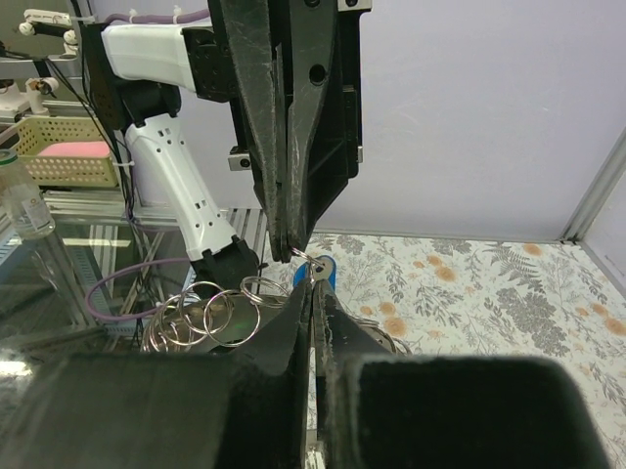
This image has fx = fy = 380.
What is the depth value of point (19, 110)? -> Point (19, 110) sits about 112.6 cm away.
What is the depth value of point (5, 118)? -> Point (5, 118) sits about 110.4 cm away.
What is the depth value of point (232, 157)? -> Point (232, 157) sits about 22.8 cm away.
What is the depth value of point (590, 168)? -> Point (590, 168) sits about 80.9 cm away.
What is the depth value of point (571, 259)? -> Point (571, 259) sits about 81.3 cm away.
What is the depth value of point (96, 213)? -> Point (96, 213) sits about 82.9 cm away.
